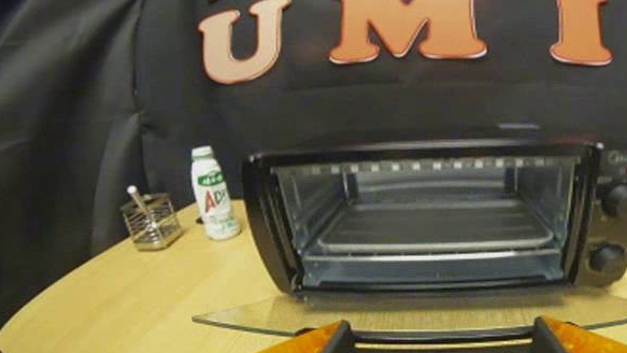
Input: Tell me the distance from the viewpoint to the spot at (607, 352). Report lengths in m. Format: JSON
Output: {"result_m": 0.074}
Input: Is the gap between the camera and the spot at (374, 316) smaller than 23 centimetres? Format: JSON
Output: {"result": false}
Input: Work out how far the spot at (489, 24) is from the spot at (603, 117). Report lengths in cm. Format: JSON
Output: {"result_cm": 41.2}
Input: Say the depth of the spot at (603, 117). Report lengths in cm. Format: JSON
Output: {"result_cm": 65.8}
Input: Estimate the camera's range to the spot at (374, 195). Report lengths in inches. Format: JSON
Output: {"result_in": 20.6}
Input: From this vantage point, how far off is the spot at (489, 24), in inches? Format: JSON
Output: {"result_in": 28.7}
